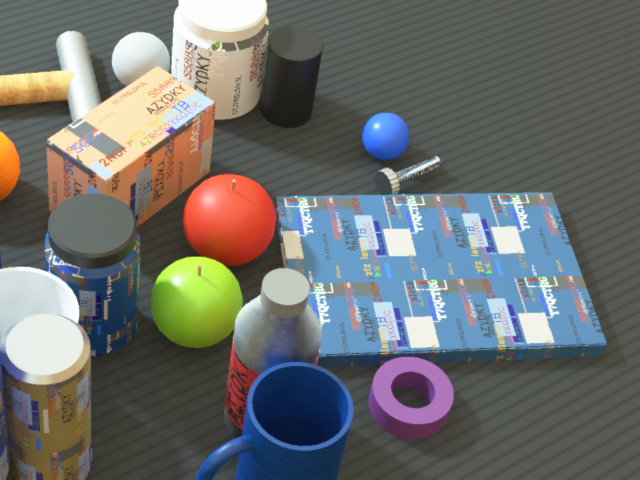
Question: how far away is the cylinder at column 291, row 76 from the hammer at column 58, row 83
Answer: Just about 196 mm.

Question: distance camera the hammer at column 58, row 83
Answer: That's 1073 mm.

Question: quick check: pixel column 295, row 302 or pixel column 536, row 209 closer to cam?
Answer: Pixel column 295, row 302 is nearer.

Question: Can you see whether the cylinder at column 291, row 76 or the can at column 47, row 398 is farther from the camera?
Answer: The cylinder, it's more distant.

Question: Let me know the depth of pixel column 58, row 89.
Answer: About 1073 mm from the camera.

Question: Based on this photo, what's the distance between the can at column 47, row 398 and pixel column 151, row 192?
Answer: I'd say 277 mm.

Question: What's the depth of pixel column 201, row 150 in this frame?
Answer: Close to 1024 mm.

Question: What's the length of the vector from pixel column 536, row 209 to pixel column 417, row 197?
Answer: They're about 100 mm apart.

